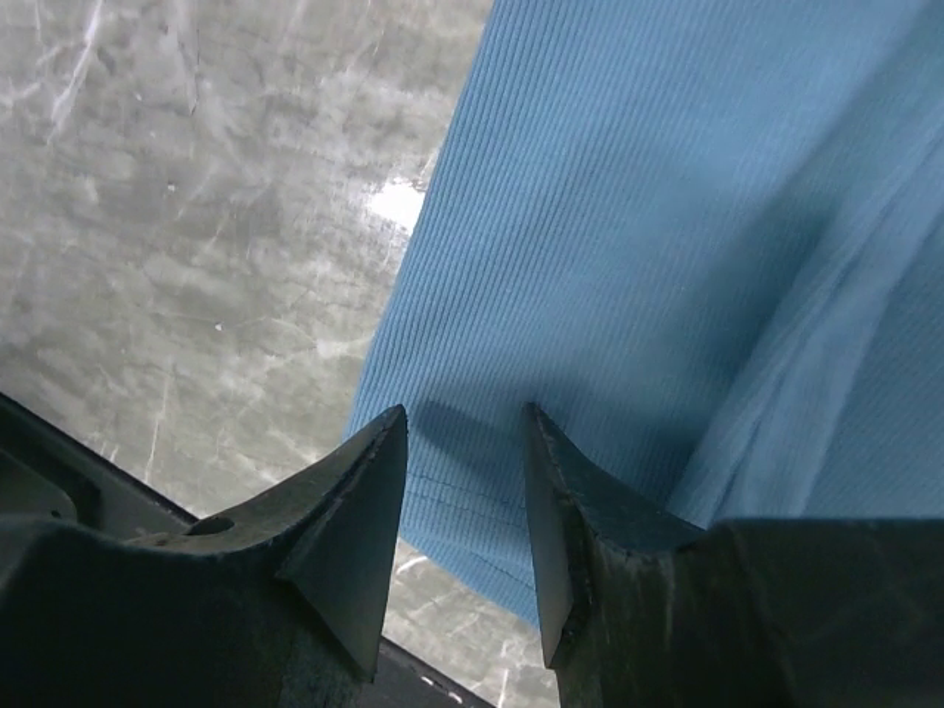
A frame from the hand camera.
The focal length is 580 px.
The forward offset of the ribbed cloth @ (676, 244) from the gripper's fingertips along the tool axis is 1.9 centimeters.
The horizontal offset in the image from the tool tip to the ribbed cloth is 4.8 centimeters right.
